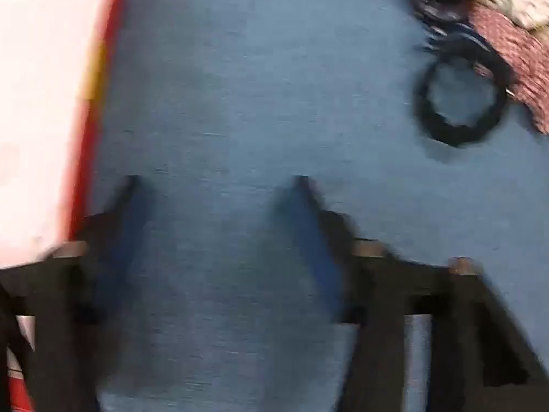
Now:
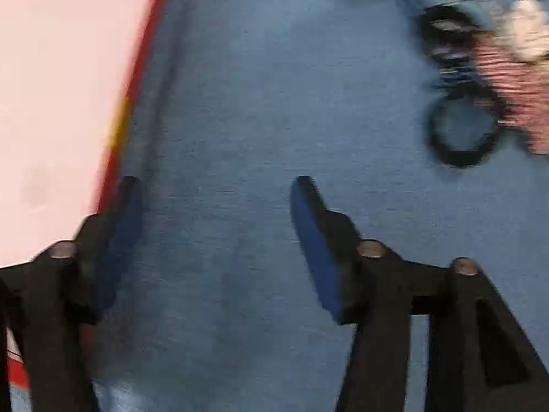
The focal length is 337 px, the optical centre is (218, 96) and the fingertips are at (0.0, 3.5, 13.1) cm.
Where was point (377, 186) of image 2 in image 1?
[367, 163]
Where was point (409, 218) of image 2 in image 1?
[403, 201]
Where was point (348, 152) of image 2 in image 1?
[334, 122]
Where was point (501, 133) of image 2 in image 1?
[503, 106]
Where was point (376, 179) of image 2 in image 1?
[366, 155]
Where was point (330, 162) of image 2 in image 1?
[315, 133]
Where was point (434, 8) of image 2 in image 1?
out of view
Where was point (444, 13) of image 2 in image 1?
out of view
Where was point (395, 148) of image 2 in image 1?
[385, 120]
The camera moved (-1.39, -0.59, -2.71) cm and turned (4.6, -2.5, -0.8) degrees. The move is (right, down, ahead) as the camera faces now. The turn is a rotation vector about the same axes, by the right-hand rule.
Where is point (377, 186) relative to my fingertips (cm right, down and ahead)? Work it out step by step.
Match in image 1: (367, 163)
Lens distortion: too large to triangulate
Depth ≈ 15.5 cm
Right of the camera ≈ 8.2 cm
Down from the camera ≈ 4.6 cm
Offset = (right, down, depth) − fingertips = (8.2, 4.6, 15.5) − (0.0, 3.5, 13.1) = (8.2, 1.1, 2.4) cm
Between the fingers? no
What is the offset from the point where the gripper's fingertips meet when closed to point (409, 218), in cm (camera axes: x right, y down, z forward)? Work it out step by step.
Match in image 1: (403, 201)
Lens distortion: too large to triangulate
Depth ≈ 14.5 cm
Right of the camera ≈ 9.8 cm
Down from the camera ≈ 6.3 cm
Offset = (right, down, depth) − fingertips = (9.8, 6.3, 14.5) − (0.0, 3.5, 13.1) = (9.8, 2.8, 1.4) cm
Between the fingers? no
